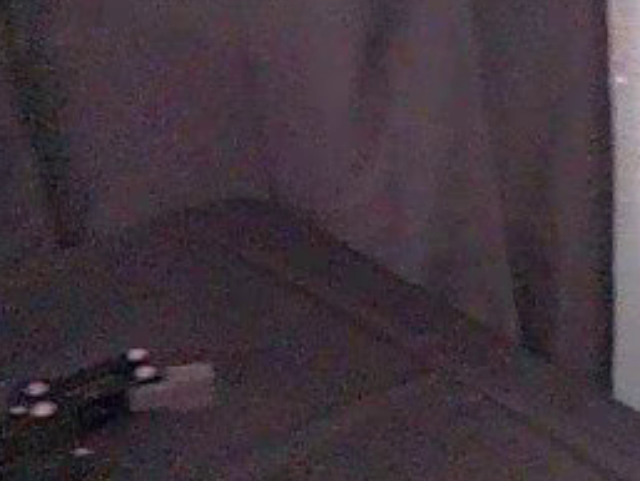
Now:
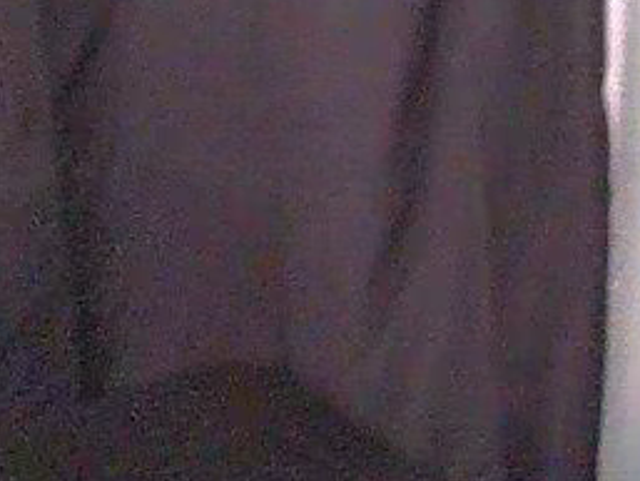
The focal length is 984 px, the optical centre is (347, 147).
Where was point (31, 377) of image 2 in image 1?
[0, 233]
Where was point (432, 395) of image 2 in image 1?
[433, 217]
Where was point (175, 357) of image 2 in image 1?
[155, 201]
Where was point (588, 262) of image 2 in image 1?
[588, 58]
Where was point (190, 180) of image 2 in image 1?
[144, 9]
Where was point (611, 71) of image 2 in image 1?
out of view
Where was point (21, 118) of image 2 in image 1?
out of view
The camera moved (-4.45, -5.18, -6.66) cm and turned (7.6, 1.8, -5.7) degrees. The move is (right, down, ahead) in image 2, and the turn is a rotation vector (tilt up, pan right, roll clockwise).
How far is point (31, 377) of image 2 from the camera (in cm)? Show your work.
Same point in image 1: (0, 233)
Lens distortion: small
With the camera's turn undone = (0, 233) rotated by (-7.6, -1.8, 5.7) degrees = (-56, 331)
Parallax in x = -56 − 31 = -87 px
Pixels from centre = -56 − 347 = -403 px
Depth = (focal length × move right − pixels from centre × move ahead) / parallax = (984 × (-4.45) − (-403) × (-6.66)) / (-87) = (-4378.8 − 2683.98) / (-87) = -7062.78 / (-87) = 81.2 cm
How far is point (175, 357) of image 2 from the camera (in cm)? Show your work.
Same point in image 1: (155, 201)
Lens distortion: small
With the camera's turn undone = (155, 201) rotated by (-7.6, -1.8, 5.7) degrees = (108, 313)
Parallax in x = 108 − 175 = -67 px
Pixels from centre = 108 − 347 = -239 px
Depth = (focal length × move right − pixels from centre × move ahead) / parallax = (984 × (-4.45) − (-239) × (-6.66)) / (-67) = (-4378.8 − 1591.74) / (-67) = -5970.54 / (-67) = 89.1 cm
